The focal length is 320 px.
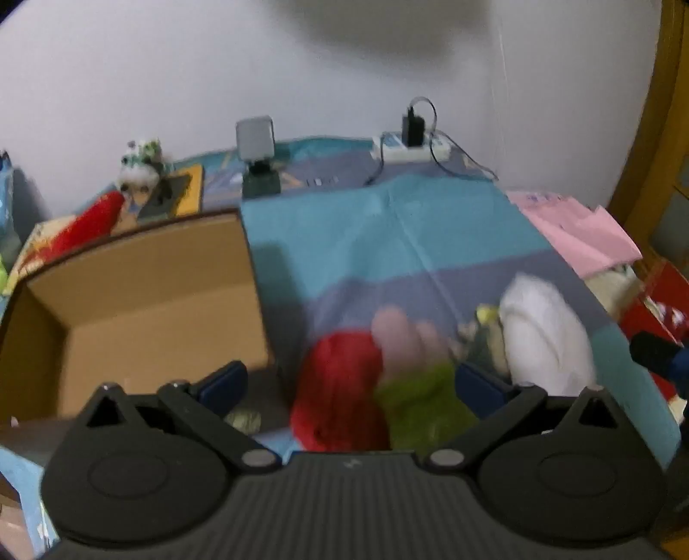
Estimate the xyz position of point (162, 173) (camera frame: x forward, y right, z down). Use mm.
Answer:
(564, -410, -240)

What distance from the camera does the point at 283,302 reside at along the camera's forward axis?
37.4cm

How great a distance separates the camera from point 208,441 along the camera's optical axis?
63mm

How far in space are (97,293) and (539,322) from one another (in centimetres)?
46.6

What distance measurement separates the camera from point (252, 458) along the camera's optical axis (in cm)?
5.9

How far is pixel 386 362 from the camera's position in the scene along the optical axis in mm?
257

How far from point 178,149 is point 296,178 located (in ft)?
0.920

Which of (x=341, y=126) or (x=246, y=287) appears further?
(x=341, y=126)

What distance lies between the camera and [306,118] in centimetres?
60.8

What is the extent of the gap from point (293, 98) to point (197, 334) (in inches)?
19.80

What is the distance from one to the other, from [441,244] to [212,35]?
0.566m

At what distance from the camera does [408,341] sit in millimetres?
268

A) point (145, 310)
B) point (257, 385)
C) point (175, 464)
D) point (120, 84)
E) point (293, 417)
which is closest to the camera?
point (175, 464)

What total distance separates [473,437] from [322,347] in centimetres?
22.3

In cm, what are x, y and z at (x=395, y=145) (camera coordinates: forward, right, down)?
(62.3, 8.5, -29.4)

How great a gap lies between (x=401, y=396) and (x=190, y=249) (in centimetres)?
25.5

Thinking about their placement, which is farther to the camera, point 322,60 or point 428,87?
point 428,87

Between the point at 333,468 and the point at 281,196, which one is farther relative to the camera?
the point at 281,196

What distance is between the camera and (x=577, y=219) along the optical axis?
681 mm

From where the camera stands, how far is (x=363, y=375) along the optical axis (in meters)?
0.246

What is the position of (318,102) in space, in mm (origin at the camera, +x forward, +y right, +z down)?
(587, -77, -384)

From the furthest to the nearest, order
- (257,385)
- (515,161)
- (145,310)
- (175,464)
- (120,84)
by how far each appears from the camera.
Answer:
(515,161) > (120,84) > (145,310) > (257,385) > (175,464)

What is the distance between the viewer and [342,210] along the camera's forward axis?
1.640ft
